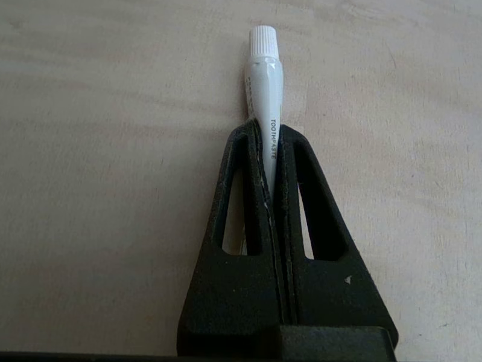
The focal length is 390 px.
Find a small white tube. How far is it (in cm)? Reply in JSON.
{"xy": [265, 66], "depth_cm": 12.3}
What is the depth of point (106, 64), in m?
0.128
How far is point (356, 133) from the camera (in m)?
0.135
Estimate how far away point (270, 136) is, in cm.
11.6
